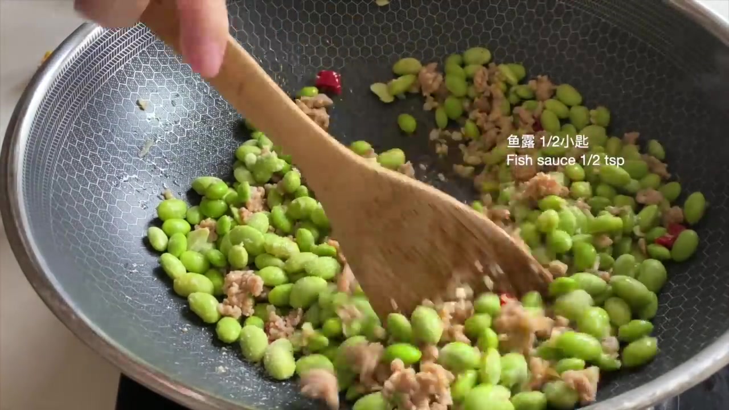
(1) the edamame bean at pixel column 578, row 345, width
Solution: 0.008 m
(2) Before I go further, how long is the edamame bean at pixel column 578, row 345?
Options: 0.045 m | 0.015 m | 0.026 m
Solution: 0.015 m
(3) please estimate depth for the edamame bean at pixel column 578, row 345
Options: 0.346 m | 0.718 m
Solution: 0.346 m
